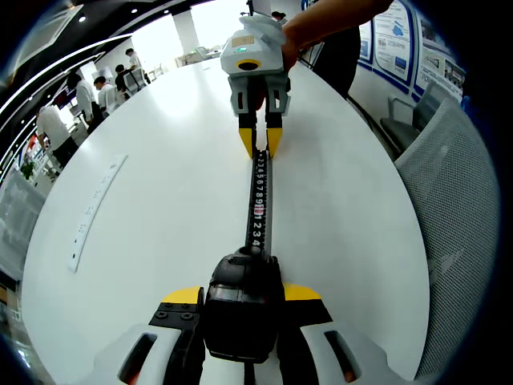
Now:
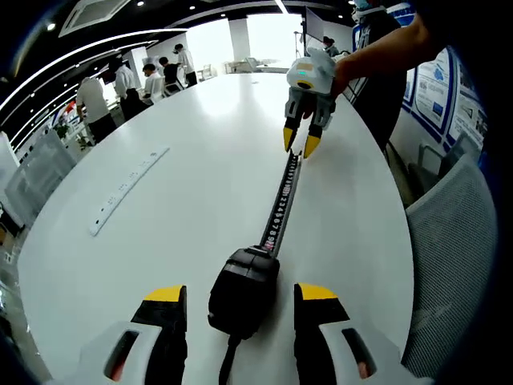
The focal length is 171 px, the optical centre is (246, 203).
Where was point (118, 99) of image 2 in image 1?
[77, 120]
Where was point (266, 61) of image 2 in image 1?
[216, 47]
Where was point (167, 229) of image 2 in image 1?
[141, 246]
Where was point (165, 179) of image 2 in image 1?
[128, 190]
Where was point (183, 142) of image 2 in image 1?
[141, 145]
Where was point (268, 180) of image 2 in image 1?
[237, 164]
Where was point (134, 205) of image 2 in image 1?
[103, 228]
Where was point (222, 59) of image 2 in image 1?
[172, 55]
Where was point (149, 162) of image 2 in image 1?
[110, 176]
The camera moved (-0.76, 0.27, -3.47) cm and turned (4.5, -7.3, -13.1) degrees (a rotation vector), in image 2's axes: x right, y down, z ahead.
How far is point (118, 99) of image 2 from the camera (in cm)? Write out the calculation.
Same point in image 1: (77, 120)
Lens distortion: too large to triangulate
Depth by eye ≈ 196.9 cm
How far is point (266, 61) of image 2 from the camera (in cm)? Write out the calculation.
Same point in image 1: (216, 47)
Lens distortion: too large to triangulate
Depth by eye ≈ 322.5 cm
